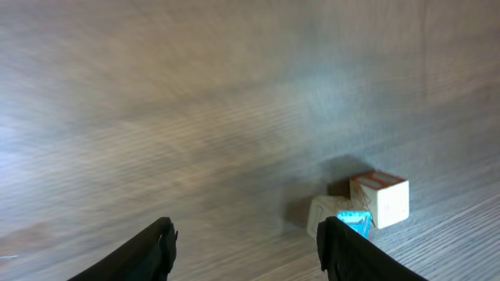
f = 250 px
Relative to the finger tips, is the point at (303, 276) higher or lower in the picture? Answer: lower
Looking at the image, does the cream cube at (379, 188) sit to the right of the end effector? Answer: yes
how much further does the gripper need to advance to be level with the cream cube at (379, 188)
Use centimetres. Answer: 7.4 cm
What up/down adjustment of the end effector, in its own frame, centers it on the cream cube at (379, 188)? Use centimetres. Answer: 3.6 cm down
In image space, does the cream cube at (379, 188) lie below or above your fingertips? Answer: above
